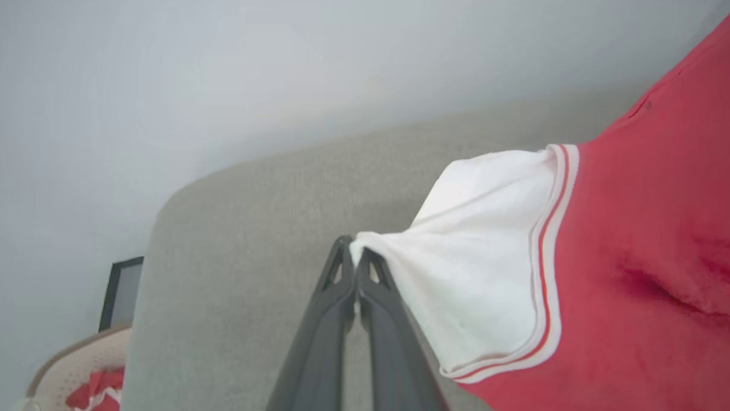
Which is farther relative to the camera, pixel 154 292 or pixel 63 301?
pixel 63 301

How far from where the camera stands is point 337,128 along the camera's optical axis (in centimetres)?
53.3

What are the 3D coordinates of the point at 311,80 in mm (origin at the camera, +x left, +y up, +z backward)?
(83, 193, -449)

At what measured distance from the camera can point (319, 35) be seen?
0.396 m

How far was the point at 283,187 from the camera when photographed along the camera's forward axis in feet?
1.258

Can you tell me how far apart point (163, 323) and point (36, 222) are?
0.492 m

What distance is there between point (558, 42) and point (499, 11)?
12.7cm

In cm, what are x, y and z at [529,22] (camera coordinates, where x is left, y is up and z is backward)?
(-24.1, 26.9, -42.0)

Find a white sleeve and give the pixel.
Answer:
[470, 276]

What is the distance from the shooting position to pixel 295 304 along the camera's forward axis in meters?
0.296

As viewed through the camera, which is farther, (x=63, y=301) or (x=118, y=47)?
(x=63, y=301)

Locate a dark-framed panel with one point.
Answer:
(121, 291)

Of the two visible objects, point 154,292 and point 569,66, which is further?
point 569,66

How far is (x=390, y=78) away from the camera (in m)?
0.465

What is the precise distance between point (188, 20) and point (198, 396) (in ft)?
1.392

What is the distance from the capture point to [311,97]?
475 mm

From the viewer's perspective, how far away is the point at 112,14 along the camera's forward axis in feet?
1.097

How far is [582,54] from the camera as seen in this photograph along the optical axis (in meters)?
0.476

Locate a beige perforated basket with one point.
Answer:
(71,372)

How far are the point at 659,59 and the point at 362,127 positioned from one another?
0.552 m
